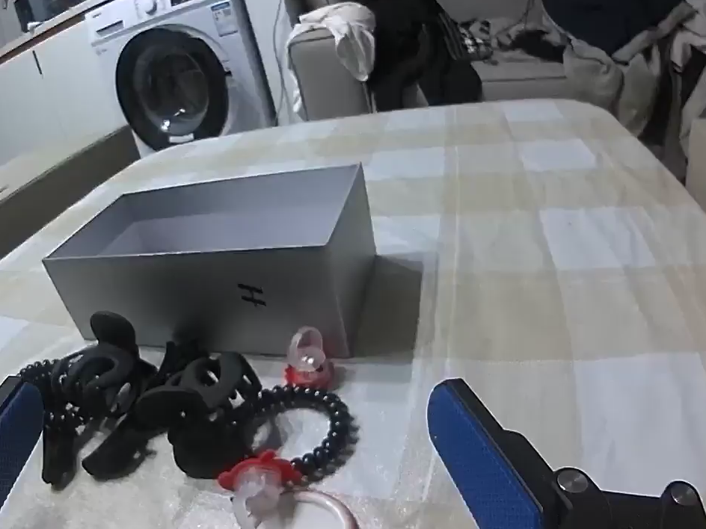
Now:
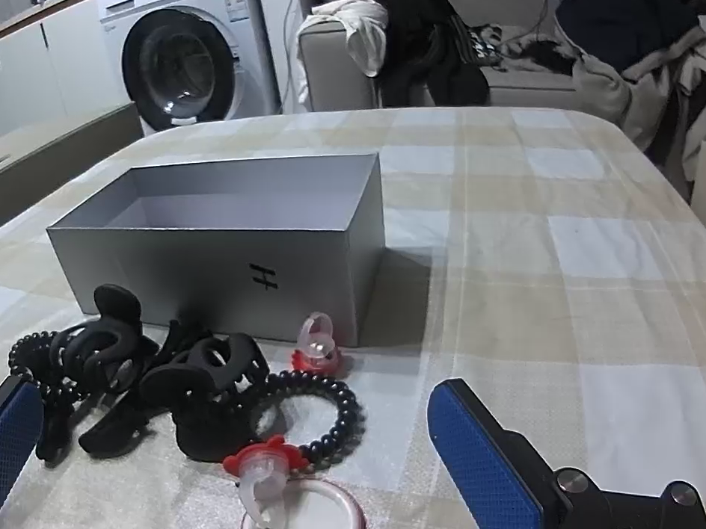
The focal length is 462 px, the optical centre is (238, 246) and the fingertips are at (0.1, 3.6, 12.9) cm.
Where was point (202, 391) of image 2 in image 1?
[195, 411]
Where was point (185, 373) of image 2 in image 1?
[178, 395]
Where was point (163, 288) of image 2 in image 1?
[158, 310]
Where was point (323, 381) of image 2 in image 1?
[315, 394]
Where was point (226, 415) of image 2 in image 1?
[222, 432]
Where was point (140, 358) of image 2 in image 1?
[138, 380]
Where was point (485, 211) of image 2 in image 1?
[475, 211]
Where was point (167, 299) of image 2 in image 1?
[163, 321]
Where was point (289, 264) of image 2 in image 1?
[275, 281]
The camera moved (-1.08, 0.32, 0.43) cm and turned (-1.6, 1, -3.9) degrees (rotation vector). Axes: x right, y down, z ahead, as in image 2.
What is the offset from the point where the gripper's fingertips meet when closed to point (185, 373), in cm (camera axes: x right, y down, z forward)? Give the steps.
Same point in image 1: (178, 395)
Lens distortion: too large to triangulate
Depth by eye ≈ 16.7 cm
Right of the camera ≈ -2.0 cm
Down from the camera ≈ 4.8 cm
From the fingertips = (right, down, depth) - fingertips = (-2.0, 4.8, 16.7) - (0.1, 3.6, 12.9) = (-2.1, 1.2, 3.8) cm
Between the fingers? no
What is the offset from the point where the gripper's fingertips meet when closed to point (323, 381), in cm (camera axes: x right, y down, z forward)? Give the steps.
Same point in image 1: (315, 394)
Lens distortion: small
Without the rotation = (315, 394) rotated by (1.6, -1, 3.9) degrees = (296, 384)
Shift in x = 296 - 323 = -27 px
Pixels from centre = 296 - 238 = 58 px
Depth = (focal length * move right - pixels from centre * move ahead) / shift = (462 * (-1.08) - 58 * 0.43) / (-27) = (-498.96 - 24.94) / (-27) = -523.9 / (-27) = 19.4 cm
Right of the camera ≈ 3.7 cm
Down from the camera ≈ 5.9 cm
From the fingertips = (right, down, depth) - fingertips = (3.7, 5.9, 19.4) - (0.1, 3.6, 12.9) = (3.6, 2.3, 6.5) cm
Between the fingers? no
